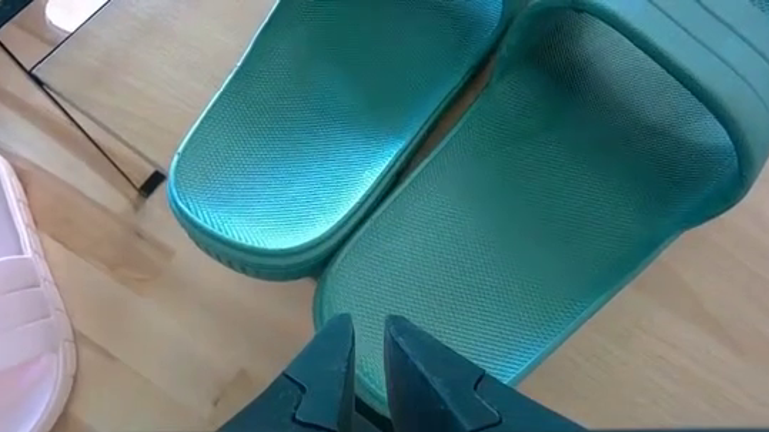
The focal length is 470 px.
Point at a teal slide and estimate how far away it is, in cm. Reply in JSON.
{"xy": [611, 143], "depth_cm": 18.8}
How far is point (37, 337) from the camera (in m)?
0.322
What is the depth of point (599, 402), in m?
0.314
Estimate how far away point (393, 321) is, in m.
0.102
